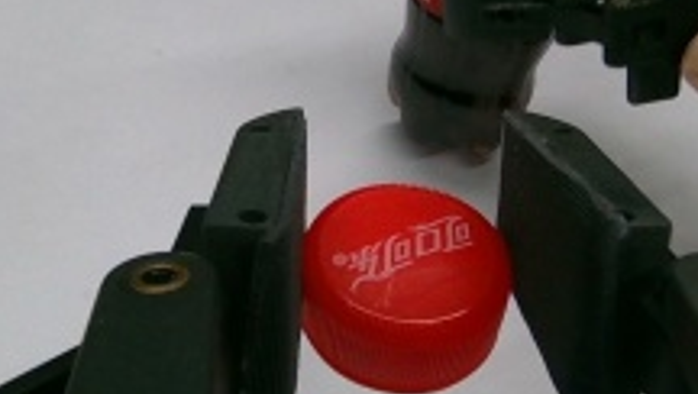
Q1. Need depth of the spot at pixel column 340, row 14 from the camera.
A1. Close to 39 centimetres.

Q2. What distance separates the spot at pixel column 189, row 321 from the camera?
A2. It's about 7 centimetres away.

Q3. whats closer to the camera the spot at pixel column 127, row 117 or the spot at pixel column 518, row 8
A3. The spot at pixel column 518, row 8 is closer.

